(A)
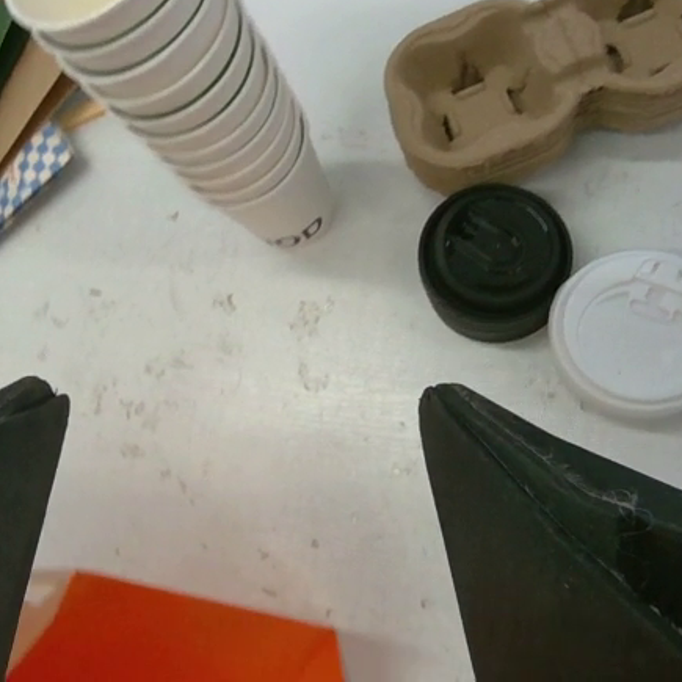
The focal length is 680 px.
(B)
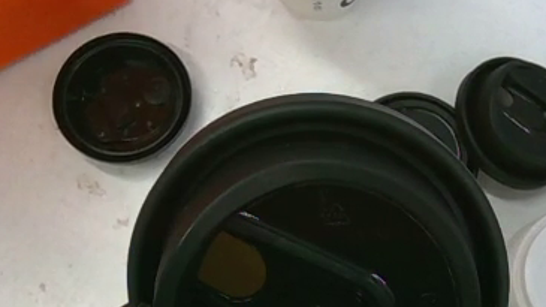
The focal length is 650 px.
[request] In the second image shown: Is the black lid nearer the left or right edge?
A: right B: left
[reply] B
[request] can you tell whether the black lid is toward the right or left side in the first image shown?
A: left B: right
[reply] B
